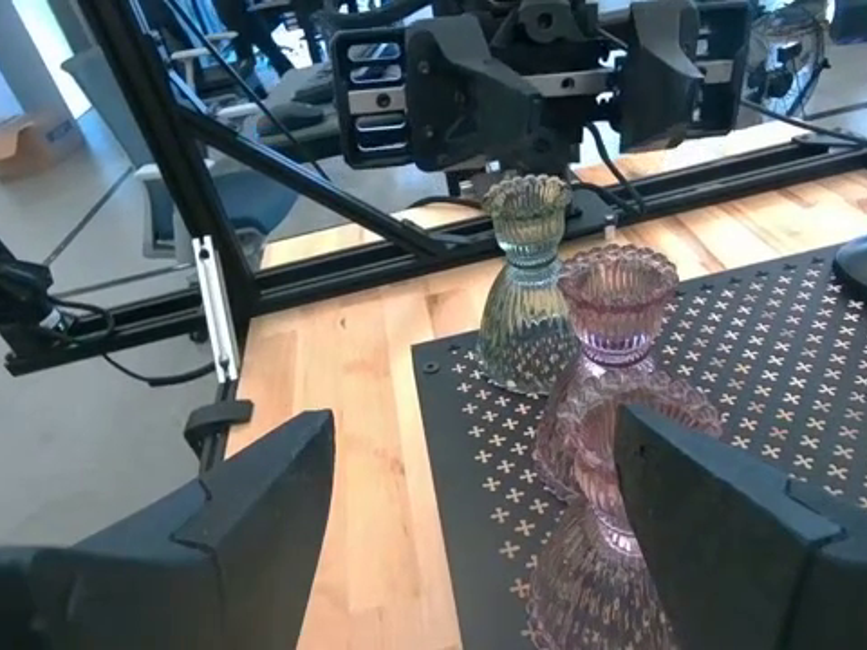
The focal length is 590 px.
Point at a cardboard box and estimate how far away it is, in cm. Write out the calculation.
Position in the image: (26, 143)
Edge pixels: (10, 120), (28, 173)
Apparent span = √((28 − 10)² + (173 − 120)²) = 56 px
Real span ≈ 41.8 cm
Depth = focal length × real span / apparent span = 590 × 41.8 / 56 = 440.4 cm
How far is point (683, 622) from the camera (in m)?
0.084
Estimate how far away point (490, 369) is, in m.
0.305
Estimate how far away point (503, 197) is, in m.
0.267
